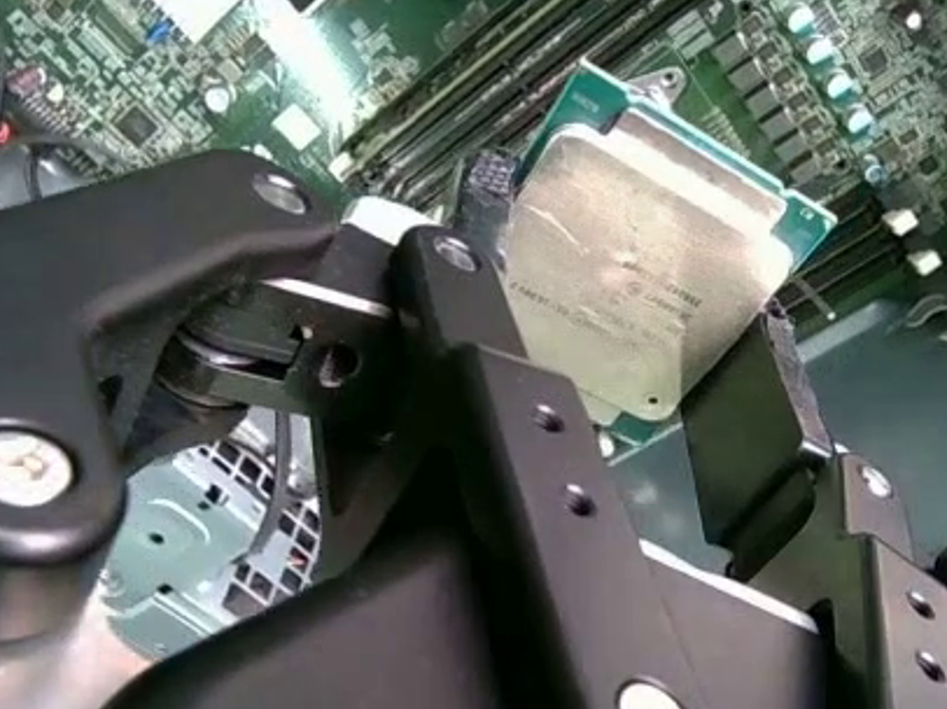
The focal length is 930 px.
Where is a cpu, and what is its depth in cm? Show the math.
Location: (640, 274)
Opposite edges: (516, 189), (740, 333)
Size in the image = sqrt((740 - 516)**2 + (333 - 189)**2) = 266 px
True size ~ 4.3 cm
Depth = focal length * true size / size in the image = 930 * 4.3 / 266 = 15.0 cm
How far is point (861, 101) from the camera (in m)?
0.32
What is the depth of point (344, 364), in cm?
11.1
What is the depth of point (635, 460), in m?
0.40
